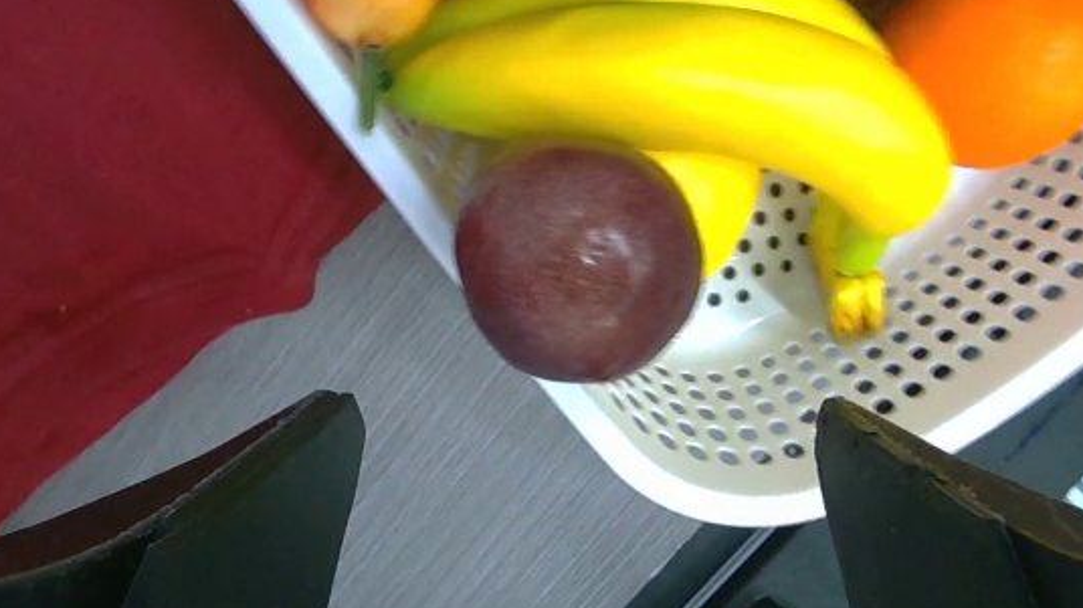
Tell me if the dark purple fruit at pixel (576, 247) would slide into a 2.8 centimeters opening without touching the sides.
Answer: nope
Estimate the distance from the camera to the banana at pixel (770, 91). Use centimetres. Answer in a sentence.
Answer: The image puts the banana at pixel (770, 91) at a depth of 18.7 centimeters.
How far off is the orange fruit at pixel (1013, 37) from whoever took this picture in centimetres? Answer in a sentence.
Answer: The z-distance from the camera to the orange fruit at pixel (1013, 37) is 23.1 centimeters.
